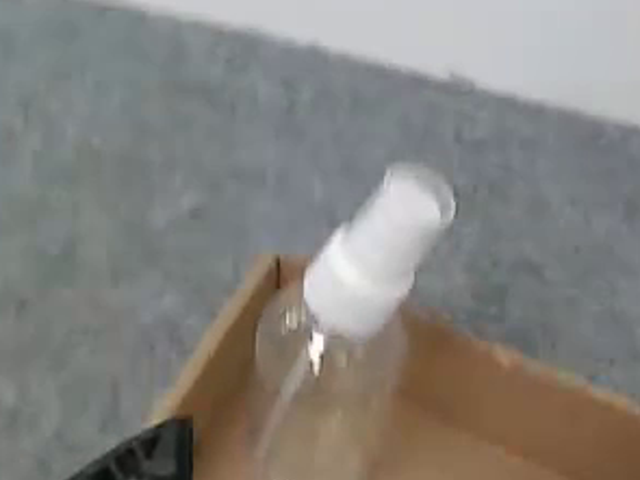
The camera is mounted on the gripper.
[request] Estimate the camera's range to the cardboard box at 539,400. Tell me briefly.
[reply] Measured from the camera, the cardboard box at 539,400 is 36.4 cm away.
[request] What is the distance between pixel 213,337 and the cardboard box at 539,400, measured point to point? Tell me briefly.
[reply] Pixel 213,337 and the cardboard box at 539,400 are 12.3 cm apart.
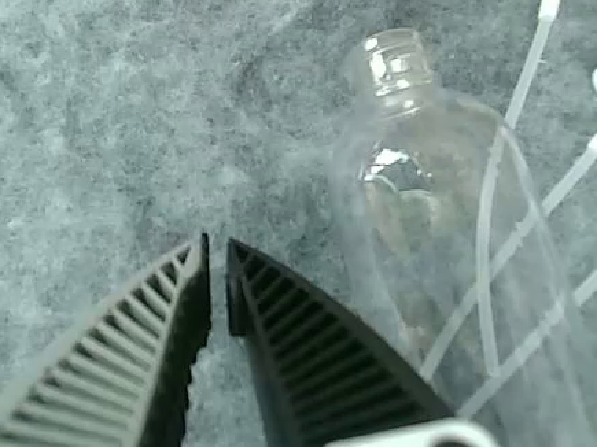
[request] Estimate the camera's range to pixel 542,311. Tell me briefly.
[reply] Measured from the camera, pixel 542,311 is 15.3 cm away.
[request] What is the distance between pixel 542,311 and pixel 325,167, measured point to point? Tell me briefly.
[reply] Pixel 542,311 and pixel 325,167 are 6.4 cm apart.
